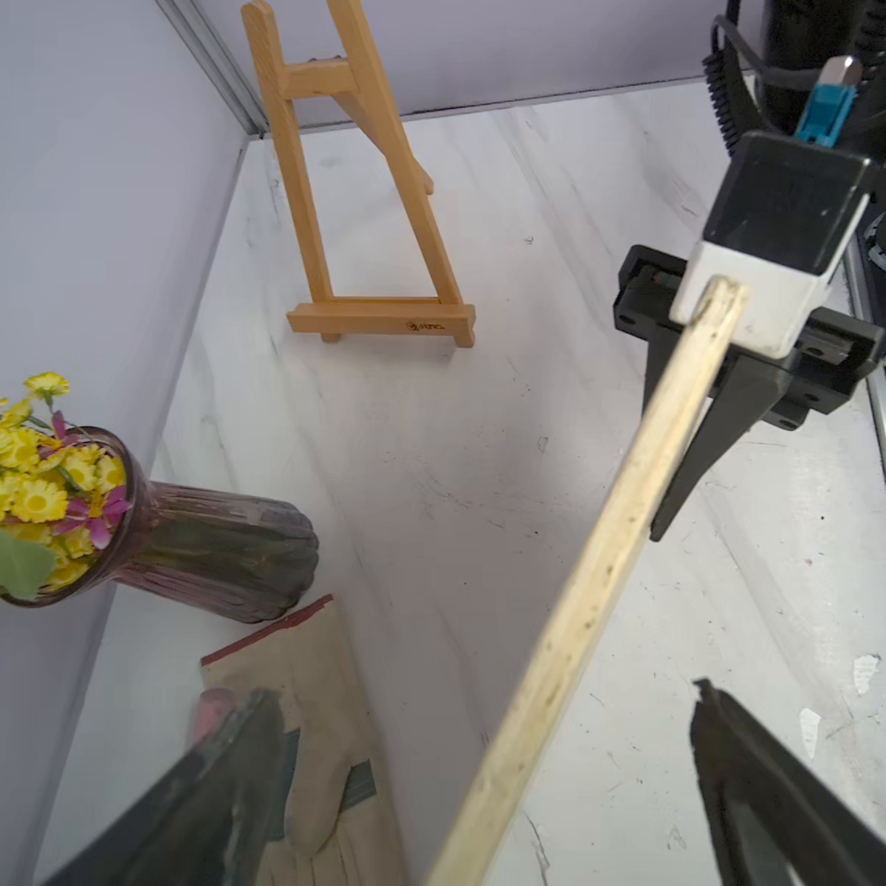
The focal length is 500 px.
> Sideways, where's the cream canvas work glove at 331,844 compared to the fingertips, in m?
Best guess: 0.125 m left.
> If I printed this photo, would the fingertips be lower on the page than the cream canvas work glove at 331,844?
No.
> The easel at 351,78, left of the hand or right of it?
Pretty sure it's left.
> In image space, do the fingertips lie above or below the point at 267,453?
The fingertips appear below the point at 267,453 in the picture.
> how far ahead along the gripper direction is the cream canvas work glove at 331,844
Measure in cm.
Estimated 14.3 cm.
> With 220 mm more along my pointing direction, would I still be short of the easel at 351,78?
Yes.
